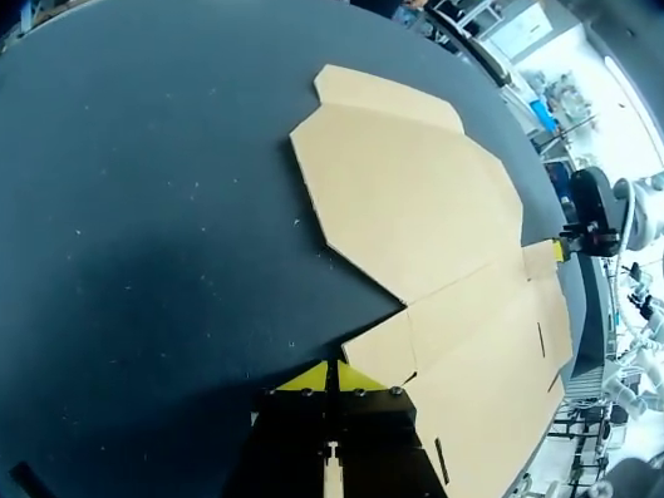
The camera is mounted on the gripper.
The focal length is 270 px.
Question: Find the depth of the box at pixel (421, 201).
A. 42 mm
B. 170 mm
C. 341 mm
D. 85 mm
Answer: B

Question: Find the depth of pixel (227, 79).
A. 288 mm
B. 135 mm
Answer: B

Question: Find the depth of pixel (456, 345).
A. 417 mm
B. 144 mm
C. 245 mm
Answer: B

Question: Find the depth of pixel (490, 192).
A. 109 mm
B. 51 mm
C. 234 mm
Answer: C

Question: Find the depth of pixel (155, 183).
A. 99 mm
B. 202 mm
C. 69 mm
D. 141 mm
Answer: A

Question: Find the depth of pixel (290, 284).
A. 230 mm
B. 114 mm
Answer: B

